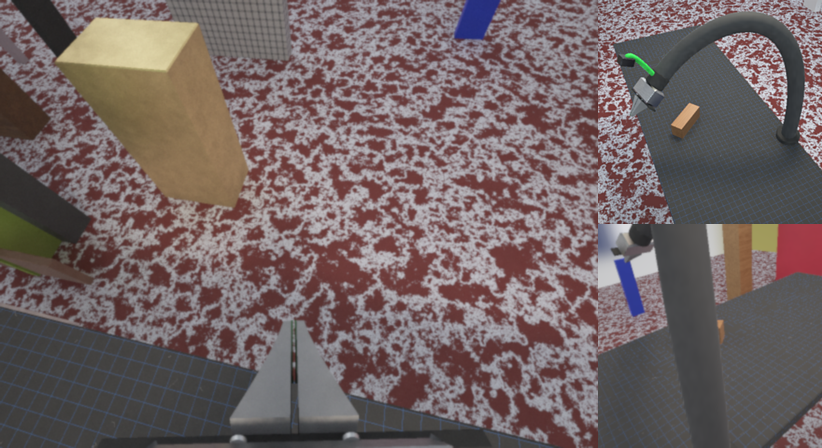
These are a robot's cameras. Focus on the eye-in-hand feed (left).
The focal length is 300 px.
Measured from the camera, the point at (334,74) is 202 centimeters away.
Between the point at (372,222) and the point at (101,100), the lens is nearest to the point at (101,100).
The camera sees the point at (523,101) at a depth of 178 centimeters.
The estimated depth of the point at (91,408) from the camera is 36 centimeters.
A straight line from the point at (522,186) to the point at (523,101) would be 64 centimeters long.
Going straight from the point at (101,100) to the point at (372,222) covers 121 centimeters.
